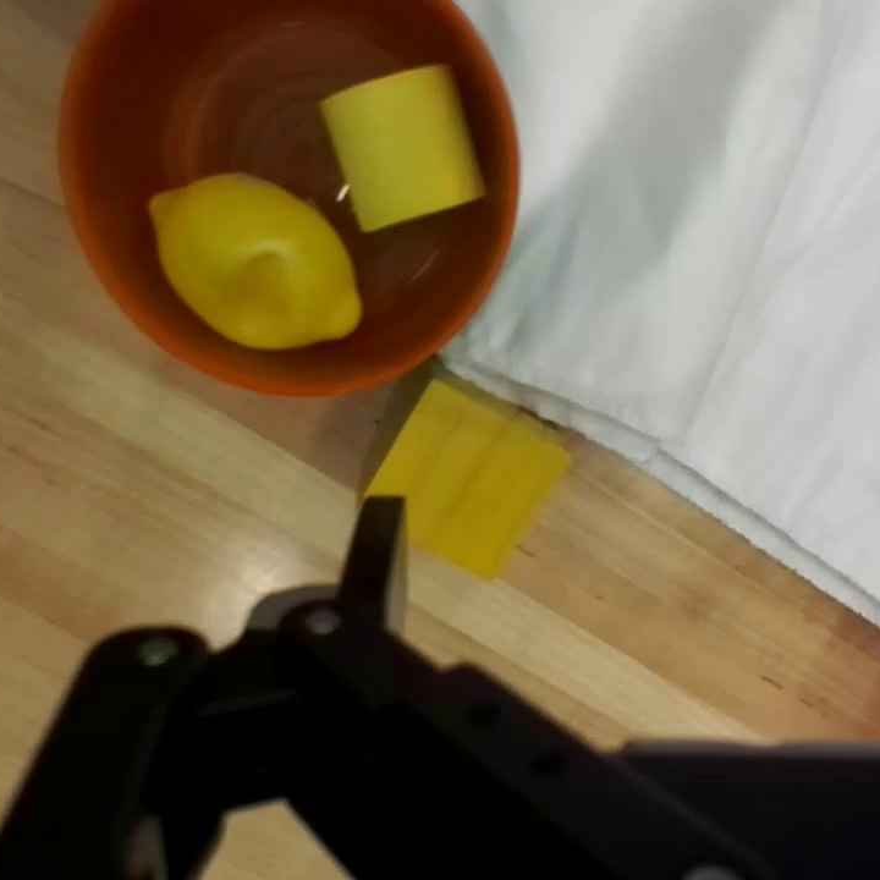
If the picture were mirrored horizontally, on which side of the plump lemon would the short yellow cylinder seen at (406,149) show up, right or left?
(a) left
(b) right
(a)
If a tool must reach the short yellow cylinder seen at (406,149) from the side not facing the plump lemon, is that left or right, from the camera's view?
(a) right
(b) left
(a)
